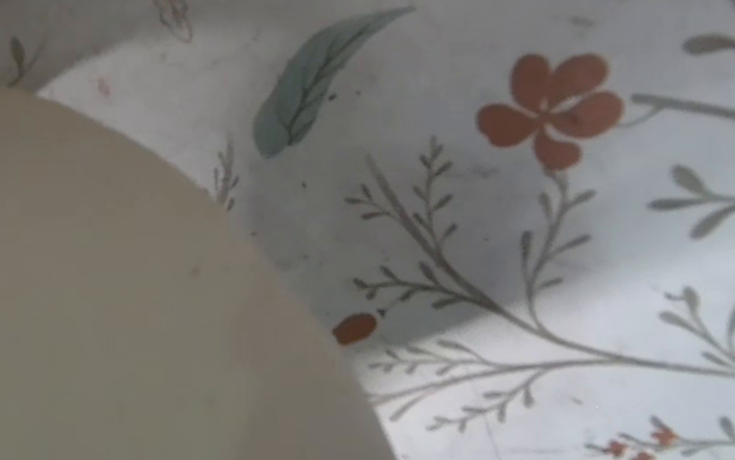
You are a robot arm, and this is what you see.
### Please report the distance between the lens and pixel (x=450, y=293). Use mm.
about 117 millimeters

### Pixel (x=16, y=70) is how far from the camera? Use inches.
about 3.8 inches

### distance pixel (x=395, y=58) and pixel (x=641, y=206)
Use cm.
about 4.8 centimeters

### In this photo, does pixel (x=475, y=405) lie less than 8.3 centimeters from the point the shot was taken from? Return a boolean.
false

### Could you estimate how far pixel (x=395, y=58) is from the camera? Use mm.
about 96 millimeters

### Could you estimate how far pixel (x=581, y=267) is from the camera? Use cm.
about 11.4 centimeters

